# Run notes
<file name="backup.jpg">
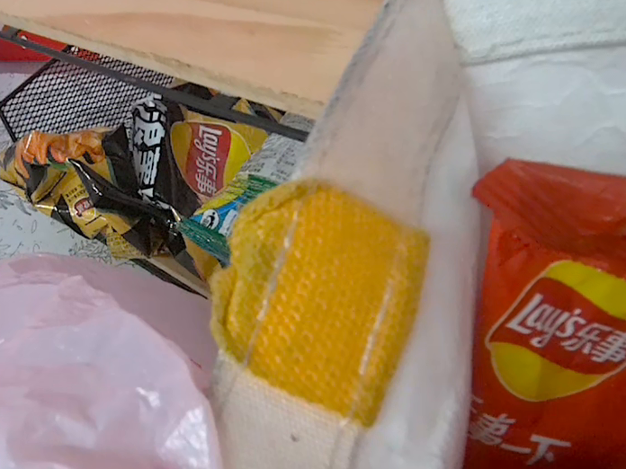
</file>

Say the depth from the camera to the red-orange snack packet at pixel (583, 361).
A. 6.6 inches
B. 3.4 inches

A. 6.6 inches

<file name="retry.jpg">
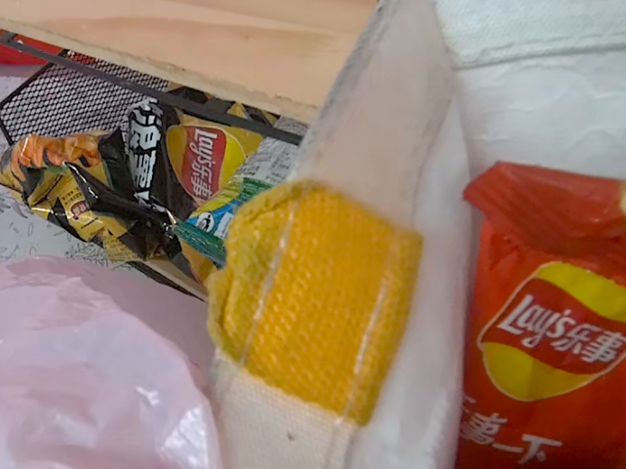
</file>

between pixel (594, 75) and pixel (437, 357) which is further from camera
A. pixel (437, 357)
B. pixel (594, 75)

B. pixel (594, 75)

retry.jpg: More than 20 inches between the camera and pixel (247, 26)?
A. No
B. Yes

A. No

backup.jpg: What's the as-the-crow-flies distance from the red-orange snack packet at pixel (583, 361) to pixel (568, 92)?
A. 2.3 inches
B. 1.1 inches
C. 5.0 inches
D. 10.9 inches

A. 2.3 inches

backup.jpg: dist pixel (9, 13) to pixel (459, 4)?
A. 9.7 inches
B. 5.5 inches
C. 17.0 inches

A. 9.7 inches

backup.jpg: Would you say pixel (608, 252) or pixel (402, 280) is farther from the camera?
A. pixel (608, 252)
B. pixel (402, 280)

A. pixel (608, 252)

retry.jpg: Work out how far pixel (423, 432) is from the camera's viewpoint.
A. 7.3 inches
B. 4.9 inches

B. 4.9 inches

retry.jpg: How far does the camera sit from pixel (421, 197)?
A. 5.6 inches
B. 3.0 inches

A. 5.6 inches

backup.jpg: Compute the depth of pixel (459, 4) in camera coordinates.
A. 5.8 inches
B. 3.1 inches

A. 5.8 inches

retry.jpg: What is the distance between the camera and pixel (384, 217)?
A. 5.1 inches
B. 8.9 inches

A. 5.1 inches

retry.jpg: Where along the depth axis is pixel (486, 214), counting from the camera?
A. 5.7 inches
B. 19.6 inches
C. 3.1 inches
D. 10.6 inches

A. 5.7 inches

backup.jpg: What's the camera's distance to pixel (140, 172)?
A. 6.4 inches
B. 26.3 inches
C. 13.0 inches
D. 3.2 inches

C. 13.0 inches

